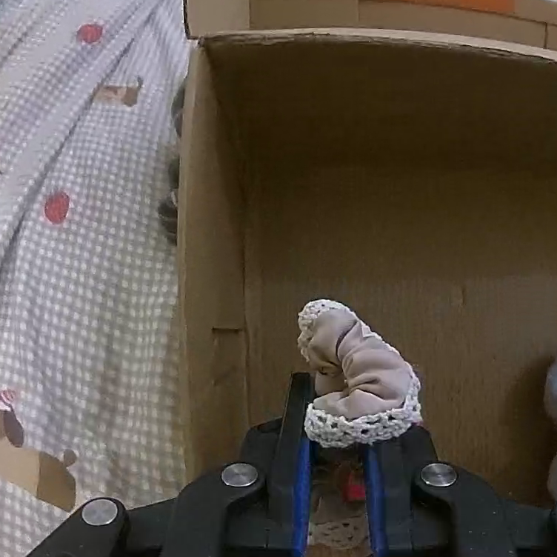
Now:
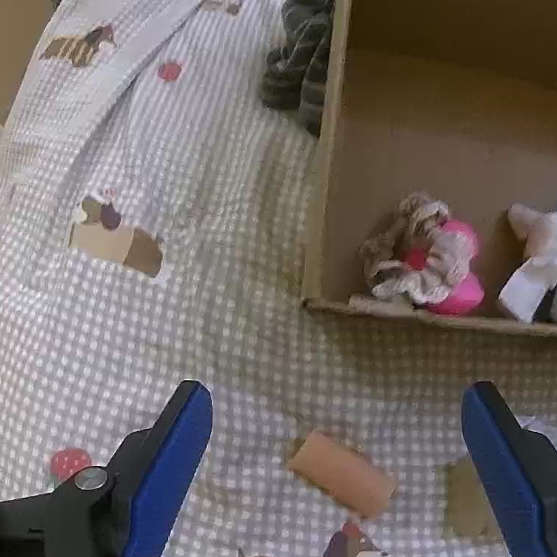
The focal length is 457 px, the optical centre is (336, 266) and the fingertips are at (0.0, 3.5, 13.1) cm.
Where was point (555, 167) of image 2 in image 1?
[544, 290]
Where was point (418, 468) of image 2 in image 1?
out of view
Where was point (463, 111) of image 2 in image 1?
[423, 238]
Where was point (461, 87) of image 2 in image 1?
[417, 200]
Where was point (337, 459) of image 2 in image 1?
out of view
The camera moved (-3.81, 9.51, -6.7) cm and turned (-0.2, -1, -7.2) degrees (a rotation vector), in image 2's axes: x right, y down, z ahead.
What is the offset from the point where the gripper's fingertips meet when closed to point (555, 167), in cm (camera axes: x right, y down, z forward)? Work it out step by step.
Match in image 1: (544, 290)
Lens distortion: too large to triangulate
Depth by eye ~ 28.9 cm
Right of the camera ~ 15.3 cm
Down from the camera ~ -6.9 cm
Offset = (right, down, depth) - fingertips = (15.3, -6.9, 28.9) - (0.0, 3.5, 13.1) = (15.3, -10.4, 15.8) cm
Between the fingers? no
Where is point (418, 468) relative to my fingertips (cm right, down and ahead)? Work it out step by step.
Match in image 1: out of view, so can't triangulate
Depth by eye ~ 21.2 cm
Right of the camera ~ 4.2 cm
Down from the camera ~ 10.2 cm
Offset = (right, down, depth) - fingertips = (4.2, 10.2, 21.2) - (0.0, 3.5, 13.1) = (4.2, 6.7, 8.1) cm
Between the fingers? no
